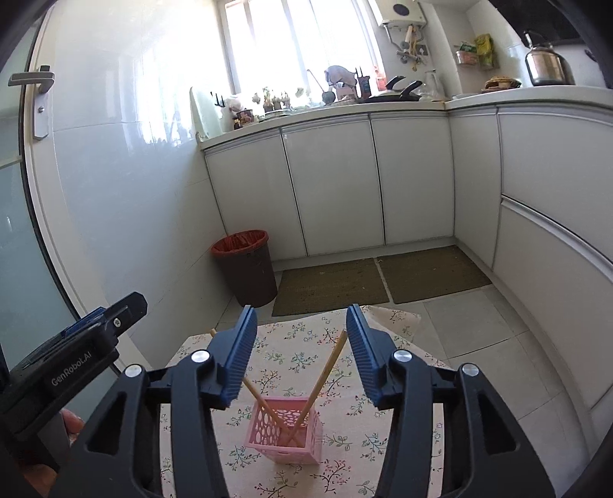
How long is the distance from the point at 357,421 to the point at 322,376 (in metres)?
0.15

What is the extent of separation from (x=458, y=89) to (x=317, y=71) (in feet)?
3.16

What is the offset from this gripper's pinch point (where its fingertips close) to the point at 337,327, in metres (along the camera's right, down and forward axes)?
(0.072, 0.118, 0.346)

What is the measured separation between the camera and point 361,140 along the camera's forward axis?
94.2 cm

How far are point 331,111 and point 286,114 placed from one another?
21.47 inches

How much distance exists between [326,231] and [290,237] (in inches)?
7.06

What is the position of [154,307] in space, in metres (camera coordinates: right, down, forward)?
(-0.471, 0.170, 0.631)

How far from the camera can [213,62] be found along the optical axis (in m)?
1.09

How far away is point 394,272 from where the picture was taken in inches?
42.37

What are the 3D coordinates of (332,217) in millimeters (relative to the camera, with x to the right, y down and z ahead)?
(146, -175, 1120)

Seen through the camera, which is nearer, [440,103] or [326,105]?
[440,103]

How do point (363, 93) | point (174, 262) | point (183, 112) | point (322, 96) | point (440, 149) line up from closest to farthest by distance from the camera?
point (174, 262) < point (183, 112) < point (440, 149) < point (363, 93) < point (322, 96)

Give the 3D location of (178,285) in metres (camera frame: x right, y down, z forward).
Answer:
(-0.453, 0.116, 0.778)

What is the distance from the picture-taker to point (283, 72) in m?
1.33

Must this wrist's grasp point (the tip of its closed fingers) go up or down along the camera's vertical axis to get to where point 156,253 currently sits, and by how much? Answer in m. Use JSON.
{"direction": "up", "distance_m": 0.038}

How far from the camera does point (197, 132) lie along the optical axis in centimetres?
96.3

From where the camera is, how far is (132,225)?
58.1 centimetres

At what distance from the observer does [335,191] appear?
3.478ft

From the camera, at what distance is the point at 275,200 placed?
110.5cm

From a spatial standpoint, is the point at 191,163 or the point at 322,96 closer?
the point at 191,163

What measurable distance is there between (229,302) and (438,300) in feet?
3.16

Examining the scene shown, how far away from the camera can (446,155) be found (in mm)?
911

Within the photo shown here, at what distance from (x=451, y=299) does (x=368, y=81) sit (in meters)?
1.40

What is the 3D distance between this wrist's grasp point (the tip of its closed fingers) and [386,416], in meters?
0.29

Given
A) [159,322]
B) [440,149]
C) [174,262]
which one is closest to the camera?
[159,322]

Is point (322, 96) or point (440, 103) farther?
point (322, 96)

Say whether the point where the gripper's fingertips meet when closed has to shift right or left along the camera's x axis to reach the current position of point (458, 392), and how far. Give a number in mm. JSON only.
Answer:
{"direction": "right", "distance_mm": 55}
